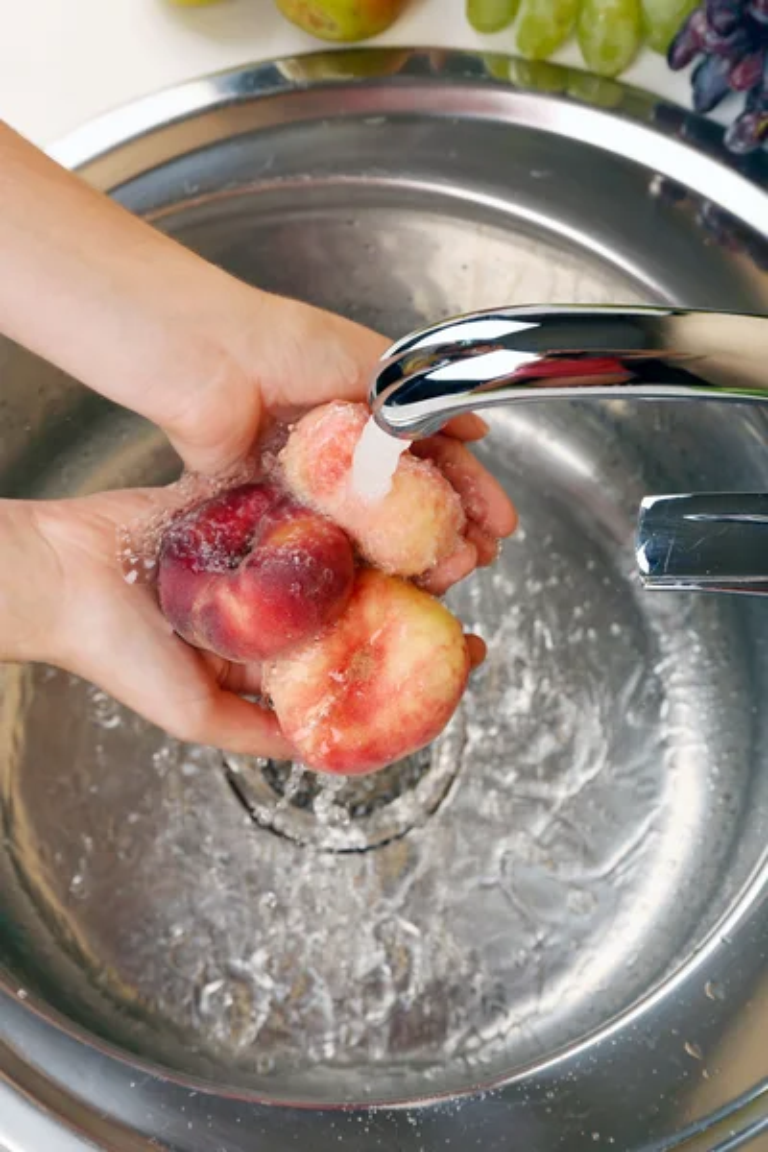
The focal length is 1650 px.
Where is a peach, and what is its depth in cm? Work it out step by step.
Pixel: (371, 678)
Edges: (296, 747), (446, 609)
Apparent size = √((446 - 296)² + (747 - 609)²) = 204 px
Real size ≈ 7.3 cm
Distance from the camera = focal length × real size / apparent size = 1650 × 7.3 / 204 = 59.0 cm
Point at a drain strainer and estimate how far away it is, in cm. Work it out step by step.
Pixel: (346, 797)
Edges: (244, 805), (450, 786)
Apparent size = √((450 - 244)² + (805 - 786)²) = 207 px
Real size ≈ 8.9 cm
Distance from the camera = focal length × real size / apparent size = 1650 × 8.9 / 207 = 70.9 cm
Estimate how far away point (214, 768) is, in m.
0.714
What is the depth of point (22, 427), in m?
0.714
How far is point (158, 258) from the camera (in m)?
0.628
